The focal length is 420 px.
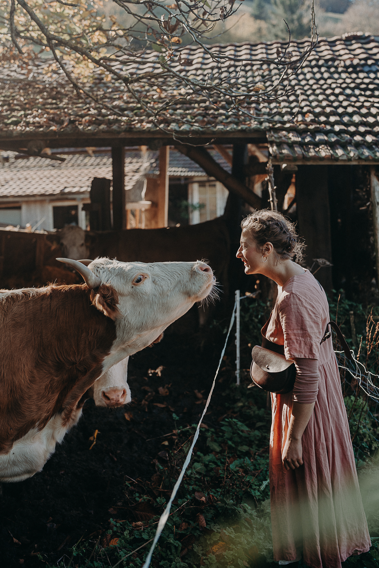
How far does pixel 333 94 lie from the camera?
25.1 ft

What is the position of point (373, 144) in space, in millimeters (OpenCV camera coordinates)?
(2801, -2131, 6328)

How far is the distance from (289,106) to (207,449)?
577cm

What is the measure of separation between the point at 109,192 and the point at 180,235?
2440mm

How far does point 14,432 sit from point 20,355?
42 cm

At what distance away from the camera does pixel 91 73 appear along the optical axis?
7.02 metres

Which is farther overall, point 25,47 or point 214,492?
point 25,47

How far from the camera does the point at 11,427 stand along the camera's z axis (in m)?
2.22

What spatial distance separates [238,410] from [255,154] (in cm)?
764

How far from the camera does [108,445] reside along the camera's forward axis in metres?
3.86

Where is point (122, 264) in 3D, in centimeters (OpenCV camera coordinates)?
(-38, -11, 236)

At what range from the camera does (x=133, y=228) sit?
27.1 ft

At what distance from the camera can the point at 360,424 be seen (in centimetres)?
394

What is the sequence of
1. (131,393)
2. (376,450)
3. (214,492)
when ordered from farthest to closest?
(131,393)
(376,450)
(214,492)

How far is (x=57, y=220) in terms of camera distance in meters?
18.2

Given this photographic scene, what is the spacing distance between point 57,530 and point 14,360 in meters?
1.46

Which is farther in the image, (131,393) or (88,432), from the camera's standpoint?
(131,393)

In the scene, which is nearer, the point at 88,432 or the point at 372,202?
the point at 88,432

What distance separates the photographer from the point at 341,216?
795 cm

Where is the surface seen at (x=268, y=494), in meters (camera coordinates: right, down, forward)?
(0.64, 1.70, 3.35)

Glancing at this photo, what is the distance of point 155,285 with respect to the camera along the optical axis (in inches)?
90.7

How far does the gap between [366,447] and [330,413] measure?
210 centimetres

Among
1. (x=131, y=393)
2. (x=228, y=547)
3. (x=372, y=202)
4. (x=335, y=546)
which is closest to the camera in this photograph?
(x=335, y=546)
